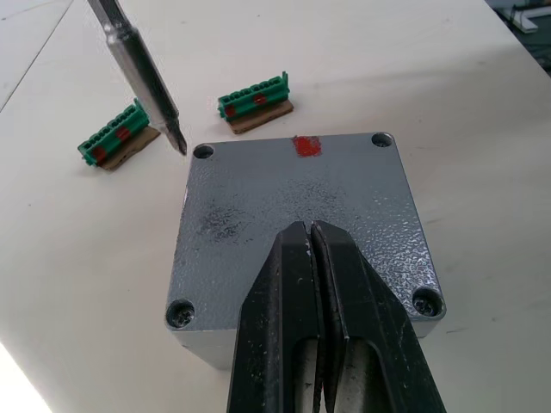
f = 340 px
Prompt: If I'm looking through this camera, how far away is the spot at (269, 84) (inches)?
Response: 8.3 inches.

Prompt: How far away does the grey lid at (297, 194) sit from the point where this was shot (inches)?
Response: 4.4 inches.

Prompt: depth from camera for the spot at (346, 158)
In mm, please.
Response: 121 millimetres.

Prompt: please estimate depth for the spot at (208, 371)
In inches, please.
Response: 5.1 inches.

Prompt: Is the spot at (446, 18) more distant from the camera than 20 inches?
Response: No.

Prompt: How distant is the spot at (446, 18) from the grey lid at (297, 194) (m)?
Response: 0.251 metres.

